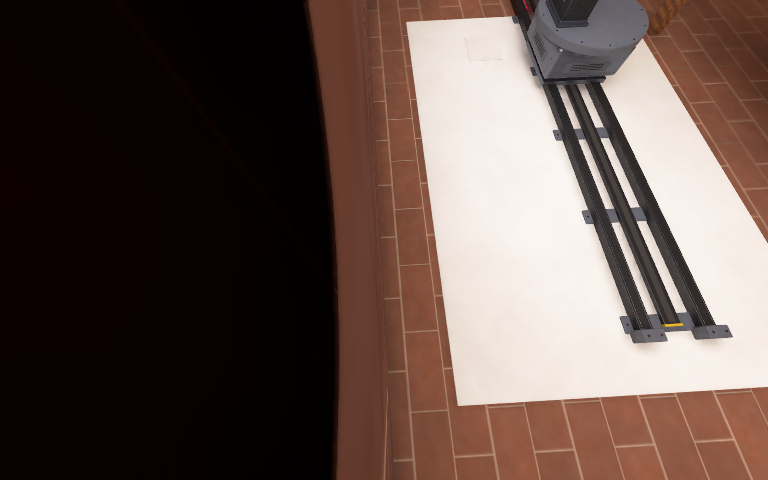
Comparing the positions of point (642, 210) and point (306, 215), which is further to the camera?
point (642, 210)

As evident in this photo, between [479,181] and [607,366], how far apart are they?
784 mm

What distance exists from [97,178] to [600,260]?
134.3 centimetres

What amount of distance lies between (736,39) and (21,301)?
2680 millimetres

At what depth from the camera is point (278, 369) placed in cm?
16.6

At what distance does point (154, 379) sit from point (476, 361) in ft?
3.342

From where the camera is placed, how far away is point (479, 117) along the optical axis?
1.361 meters

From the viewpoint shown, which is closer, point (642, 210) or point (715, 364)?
point (715, 364)

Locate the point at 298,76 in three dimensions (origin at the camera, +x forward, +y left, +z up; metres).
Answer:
(0.249, 0.073, 0.140)

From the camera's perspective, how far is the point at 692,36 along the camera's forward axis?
1.565m

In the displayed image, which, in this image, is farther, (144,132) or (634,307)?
(634,307)

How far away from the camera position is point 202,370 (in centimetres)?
9.8

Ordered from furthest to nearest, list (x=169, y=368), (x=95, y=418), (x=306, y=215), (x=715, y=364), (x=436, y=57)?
(x=436, y=57) → (x=715, y=364) → (x=306, y=215) → (x=169, y=368) → (x=95, y=418)

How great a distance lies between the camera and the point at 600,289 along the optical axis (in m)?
1.042

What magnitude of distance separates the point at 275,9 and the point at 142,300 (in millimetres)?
211

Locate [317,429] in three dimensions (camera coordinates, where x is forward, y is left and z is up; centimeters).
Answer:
(24.5, 5.6, -15.9)

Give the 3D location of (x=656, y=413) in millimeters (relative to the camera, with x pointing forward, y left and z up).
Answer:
(898, -841, -535)

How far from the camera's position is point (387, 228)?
45.45 inches

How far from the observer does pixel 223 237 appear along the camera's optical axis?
0.116 meters

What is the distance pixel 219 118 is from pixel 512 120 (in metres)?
1.488

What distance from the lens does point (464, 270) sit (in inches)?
42.40

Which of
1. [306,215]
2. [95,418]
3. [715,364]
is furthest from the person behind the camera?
[715,364]

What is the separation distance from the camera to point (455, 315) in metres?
1.015
